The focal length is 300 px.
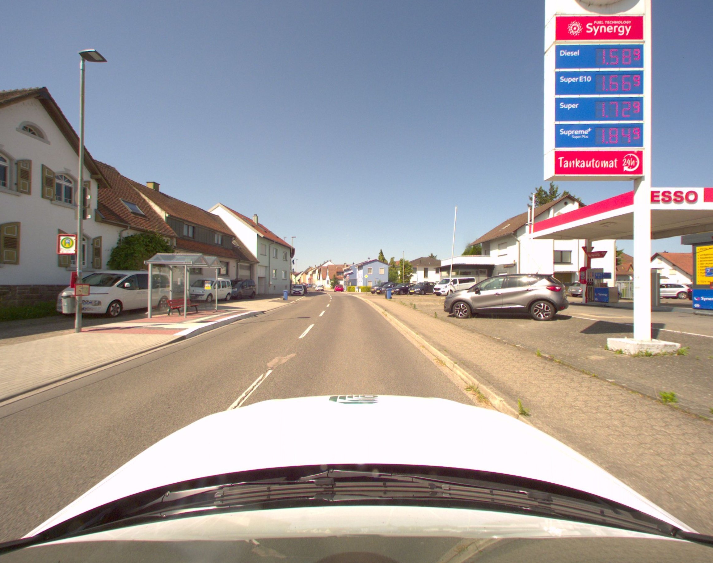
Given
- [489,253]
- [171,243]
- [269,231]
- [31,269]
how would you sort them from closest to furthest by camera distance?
[31,269], [171,243], [489,253], [269,231]

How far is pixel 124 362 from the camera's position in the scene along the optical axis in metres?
6.11

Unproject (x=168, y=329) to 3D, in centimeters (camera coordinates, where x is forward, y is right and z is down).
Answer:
(956, -610, 152)

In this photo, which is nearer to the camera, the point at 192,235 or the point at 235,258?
the point at 192,235

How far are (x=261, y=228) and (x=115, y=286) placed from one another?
96.0ft

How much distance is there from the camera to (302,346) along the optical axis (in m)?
7.38

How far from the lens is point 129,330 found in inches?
363

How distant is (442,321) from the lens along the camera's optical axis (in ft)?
34.6

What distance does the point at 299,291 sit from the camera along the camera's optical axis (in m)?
40.1

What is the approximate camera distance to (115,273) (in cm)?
1332

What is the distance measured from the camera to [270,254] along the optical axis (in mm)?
39024

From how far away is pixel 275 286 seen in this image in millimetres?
41257

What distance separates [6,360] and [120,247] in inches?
496

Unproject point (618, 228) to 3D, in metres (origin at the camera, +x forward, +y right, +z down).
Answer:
(16.16, 13.78, -2.74)

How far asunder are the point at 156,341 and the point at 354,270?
65.1 meters

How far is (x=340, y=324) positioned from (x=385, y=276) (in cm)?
5233

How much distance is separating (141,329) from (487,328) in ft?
34.7

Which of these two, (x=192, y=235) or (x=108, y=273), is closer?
(x=108, y=273)

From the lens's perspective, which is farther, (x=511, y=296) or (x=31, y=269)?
(x=31, y=269)

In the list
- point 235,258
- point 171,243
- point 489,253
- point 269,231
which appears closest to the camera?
point 171,243

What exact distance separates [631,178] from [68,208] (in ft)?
67.2

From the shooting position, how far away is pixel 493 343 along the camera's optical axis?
670cm

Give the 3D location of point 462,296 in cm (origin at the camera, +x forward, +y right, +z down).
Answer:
(1129, 395, 54)
